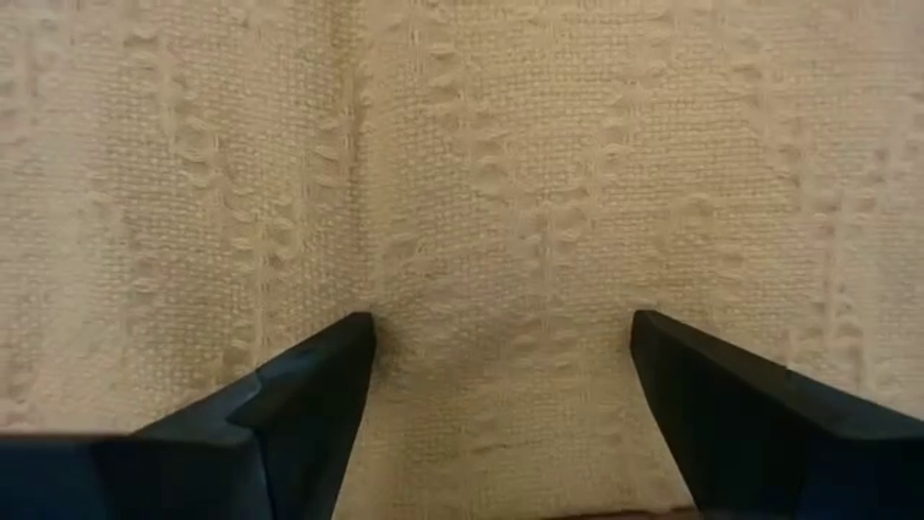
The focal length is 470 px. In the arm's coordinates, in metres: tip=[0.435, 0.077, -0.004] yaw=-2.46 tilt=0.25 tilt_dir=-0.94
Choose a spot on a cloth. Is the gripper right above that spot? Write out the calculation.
Cloth: at (498, 171)
Going straight down, the gripper lands at: (506, 341)
Gap right in the image ≈ -0.003 m
Gap up in the image ≈ 0.038 m
Image right, in the arm's axes = (cos(yaw), sin(yaw)) = (cos(-2.46), sin(-2.46)) = (-0.777, -0.630)
Image up, in the arm's axes = (-sin(yaw), cos(yaw)) = (0.630, -0.777)
Move = gap right × image right + gap up × image up = -0.003 × (-0.777, -0.630) + 0.038 × (0.630, -0.777) = (0.026, -0.028) m
New position = tip + move = (0.435, 0.077) + (0.026, -0.028) = (0.461, 0.049) m
Distance to move = √(0.026² + (-0.028)²) = 0.038 m
Lined up (within 0.02 m)? 0.038 ≥ 0.02, so no
